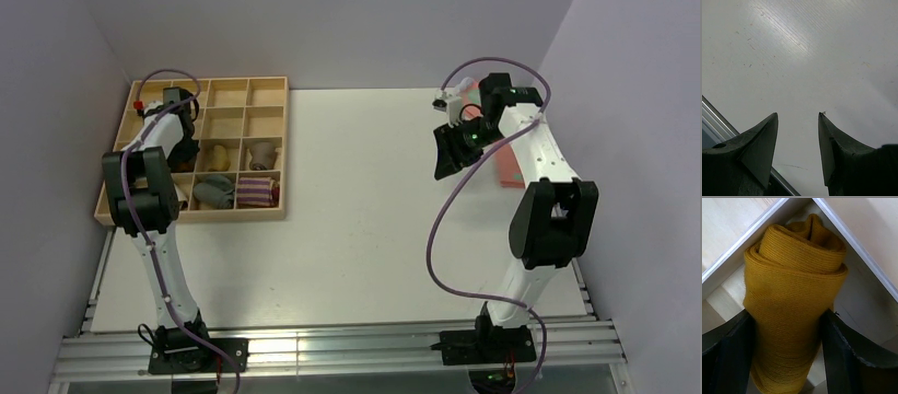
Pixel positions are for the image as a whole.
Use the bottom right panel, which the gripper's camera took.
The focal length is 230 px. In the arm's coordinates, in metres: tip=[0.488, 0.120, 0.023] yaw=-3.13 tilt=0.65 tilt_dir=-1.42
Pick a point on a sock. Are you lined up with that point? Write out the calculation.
Sock: at (793, 278)
Where the gripper would land if it went straight down: (789, 311)
Error right in the image: about 0.008 m
Error up in the image: about 0.031 m
Image right, in the arm's axes = (cos(yaw), sin(yaw)) = (cos(-3.13), sin(-3.13)) = (-1.000, -0.012)
Image up, in the arm's axes = (-sin(yaw), cos(yaw)) = (0.012, -1.000)
Move = error right * image right + error up * image up = 0.008 * (-1.000, -0.012) + 0.031 * (0.012, -1.000) = (-0.008, -0.031) m
Goal = tip + move = (0.488, 0.120) + (-0.008, -0.031) = (0.480, 0.089) m
Distance to move = sqrt((-0.008)^2 + (-0.031)^2) = 0.032 m
Lined up (within 0.02 m)? 0.032 >= 0.02, so no
